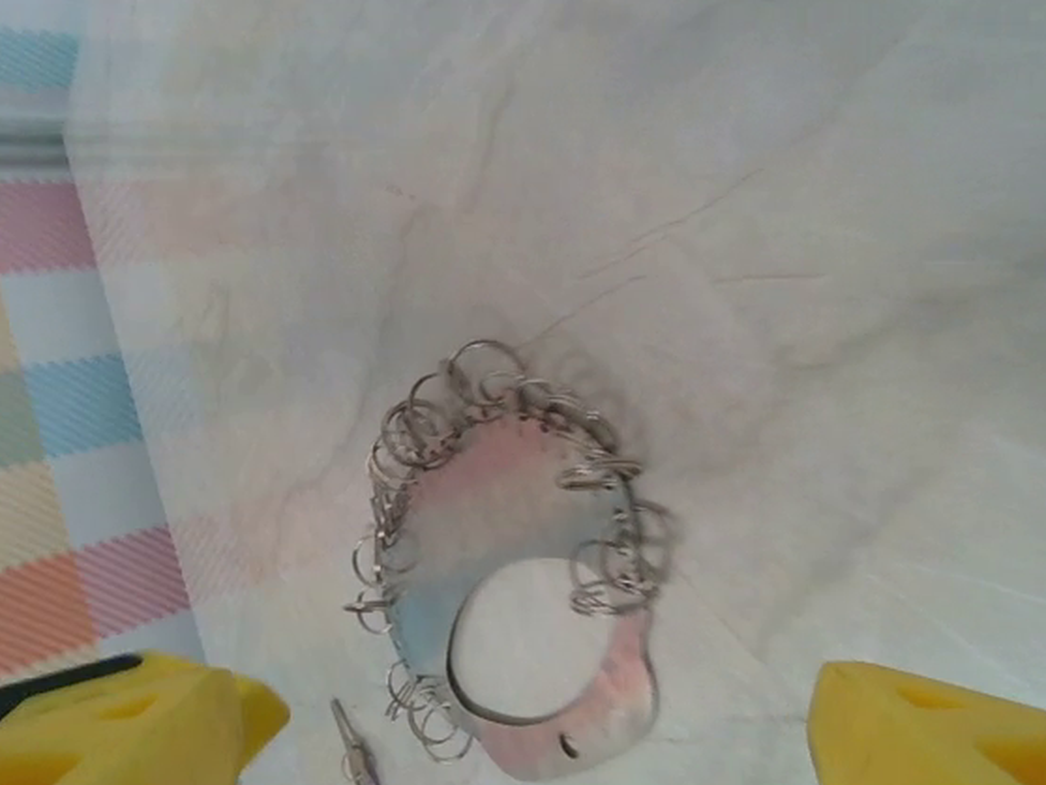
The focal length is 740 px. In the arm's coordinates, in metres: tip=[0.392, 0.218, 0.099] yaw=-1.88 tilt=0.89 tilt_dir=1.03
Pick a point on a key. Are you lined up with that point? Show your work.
Key: pixel (366, 780)
Spot straight below the gripper: (862, 518)
Error right in the picture ≈ -0.243 m
Error up in the picture ≈ -0.230 m
Picture right, in the arm's axes = (cos(yaw), sin(yaw)) = (cos(-1.88), sin(-1.88)) = (-0.304, -0.953)
Picture up, in the arm's axes = (-sin(yaw), cos(yaw)) = (0.953, -0.304)
Move = error right × picture right + error up × picture up = -0.243 × (-0.304, -0.953) + (-0.230) × (0.953, -0.304) = (-0.145, 0.301) m
New position = tip + move = (0.392, 0.218) + (-0.145, 0.301) = (0.247, 0.519) m
Length of the move = √((-0.145)² + 0.301²) = 0.334 m
Lined up (within 0.02 m)? 0.334 ≥ 0.02, so no
